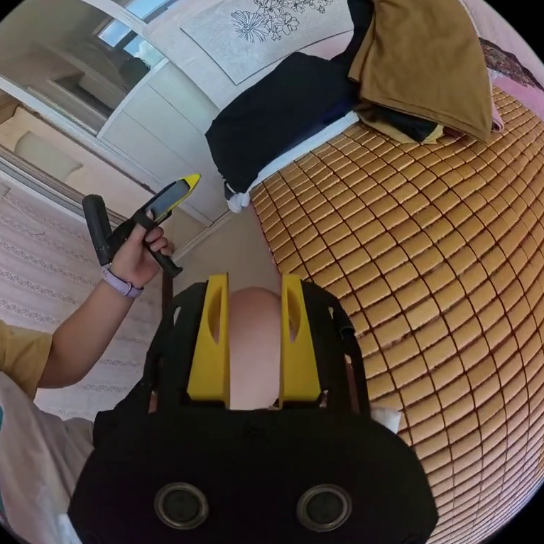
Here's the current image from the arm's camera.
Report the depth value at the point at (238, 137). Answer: Roughly 39 cm
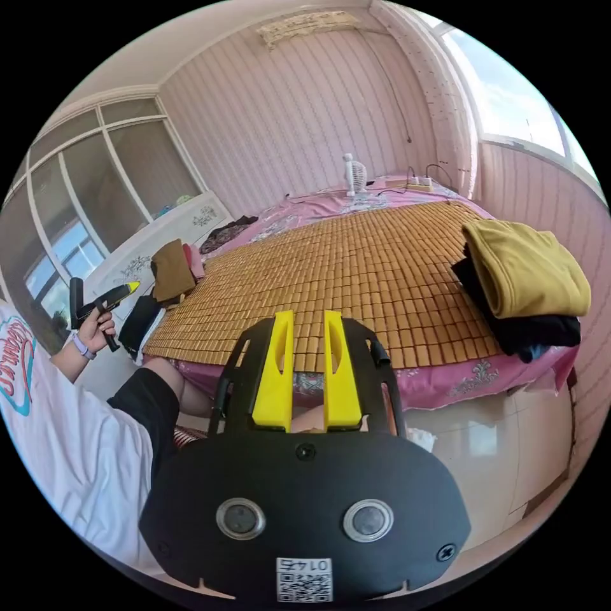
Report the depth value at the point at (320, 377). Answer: Roughly 33 cm
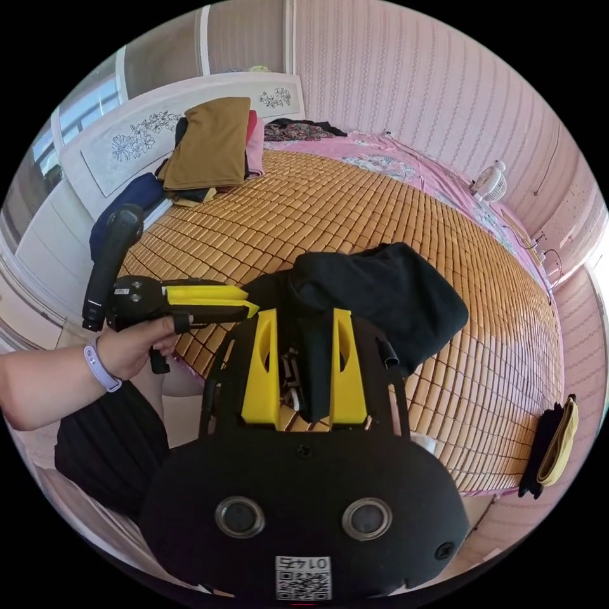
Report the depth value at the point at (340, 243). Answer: Roughly 33 cm
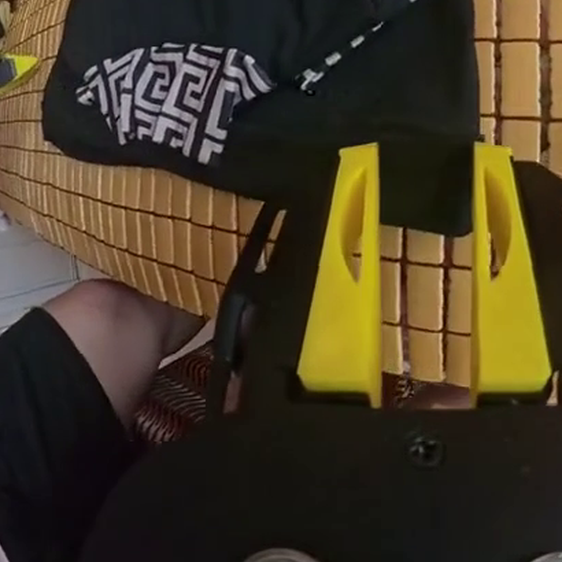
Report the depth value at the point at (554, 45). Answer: Roughly 12 cm
